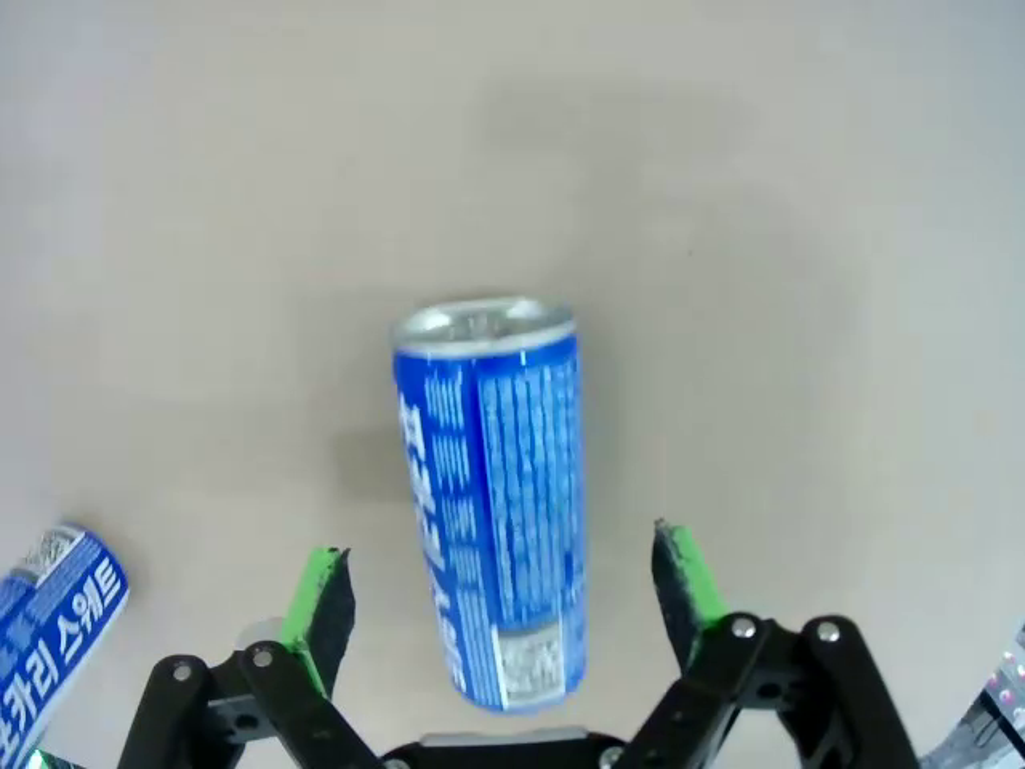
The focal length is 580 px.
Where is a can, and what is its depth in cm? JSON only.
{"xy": [486, 367], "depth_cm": 14.0}
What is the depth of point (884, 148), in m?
0.169
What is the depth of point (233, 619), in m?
0.230
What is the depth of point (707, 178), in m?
0.173
